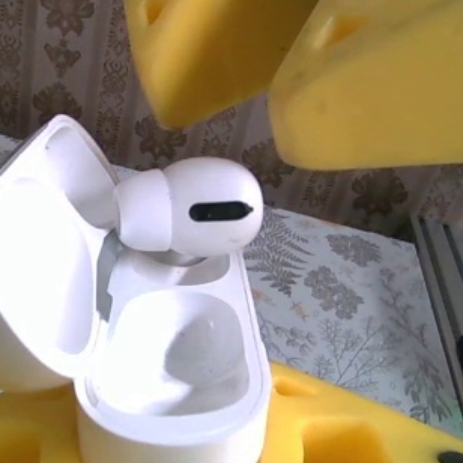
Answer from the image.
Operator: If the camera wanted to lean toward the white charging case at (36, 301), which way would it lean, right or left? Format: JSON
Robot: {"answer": "left"}
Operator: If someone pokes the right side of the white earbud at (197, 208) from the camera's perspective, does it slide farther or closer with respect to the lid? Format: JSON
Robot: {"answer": "closer"}
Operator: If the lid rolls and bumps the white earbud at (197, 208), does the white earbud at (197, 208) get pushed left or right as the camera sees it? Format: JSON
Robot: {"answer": "right"}
